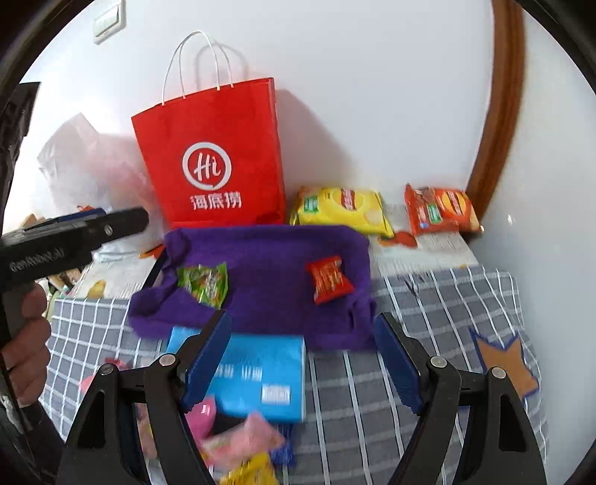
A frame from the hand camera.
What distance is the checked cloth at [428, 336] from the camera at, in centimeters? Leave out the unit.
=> 26.6
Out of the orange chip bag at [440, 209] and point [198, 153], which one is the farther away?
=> orange chip bag at [440, 209]
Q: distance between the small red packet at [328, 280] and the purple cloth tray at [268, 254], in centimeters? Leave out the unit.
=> 11.9
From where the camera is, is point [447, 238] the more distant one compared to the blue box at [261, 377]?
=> yes
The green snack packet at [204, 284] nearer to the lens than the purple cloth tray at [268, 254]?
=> yes
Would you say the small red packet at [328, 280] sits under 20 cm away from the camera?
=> no
